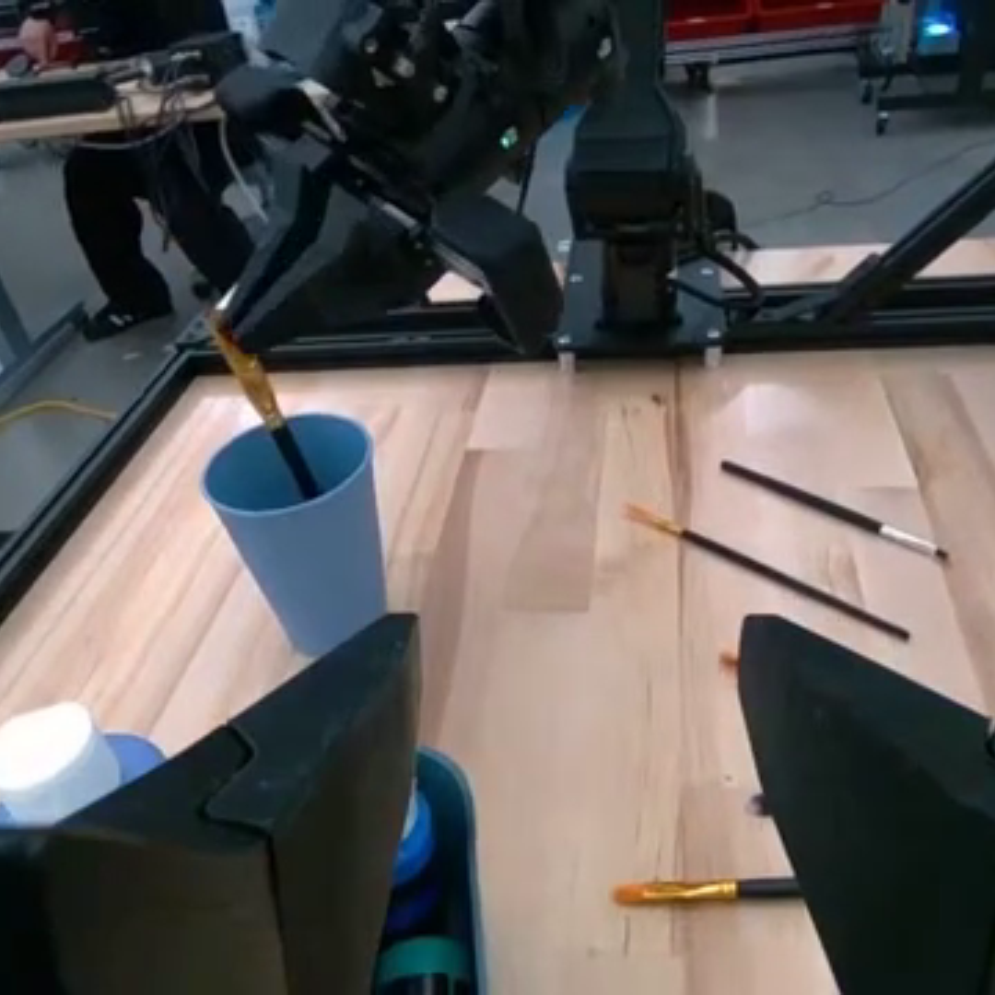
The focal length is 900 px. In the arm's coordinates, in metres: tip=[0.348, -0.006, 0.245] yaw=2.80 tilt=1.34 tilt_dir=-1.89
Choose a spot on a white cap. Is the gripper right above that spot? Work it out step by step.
White cap: at (51, 772)
Spot straight below the gripper: below the image
Offset right in the image: about -0.132 m
Offset up in the image: about 0.066 m
Image right, in the arm's axes = (cos(yaw), sin(yaw)) = (cos(2.80), sin(2.80)) = (-0.942, 0.335)
Image up, in the arm's axes = (-sin(yaw), cos(yaw)) = (-0.335, -0.942)
Move = offset right * image right + offset up * image up = -0.132 * (-0.942, 0.335) + 0.066 * (-0.335, -0.942) = (0.102, -0.106) m
Target = tip + move = (0.348, -0.006) + (0.102, -0.106) = (0.450, -0.112) m
Distance to move = sqrt(0.102^2 + (-0.106)^2) = 0.147 m
Lined up (within 0.02 m)? 0.147 >= 0.02, so no
